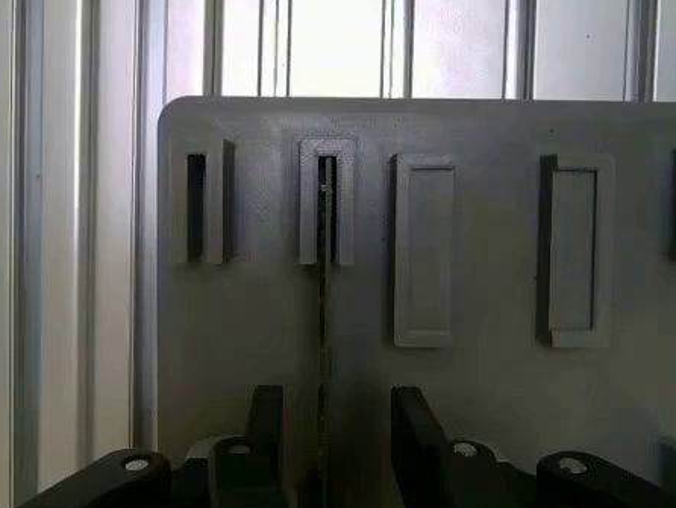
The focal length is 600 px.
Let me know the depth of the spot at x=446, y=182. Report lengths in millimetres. 180 millimetres
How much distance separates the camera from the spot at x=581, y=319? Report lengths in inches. 7.4 inches
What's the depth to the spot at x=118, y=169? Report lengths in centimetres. 18.8 centimetres
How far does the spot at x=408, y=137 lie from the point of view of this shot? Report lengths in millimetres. 186 millimetres
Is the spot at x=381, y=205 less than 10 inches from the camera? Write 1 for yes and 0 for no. 1
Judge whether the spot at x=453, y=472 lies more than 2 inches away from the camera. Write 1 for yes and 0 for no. 1
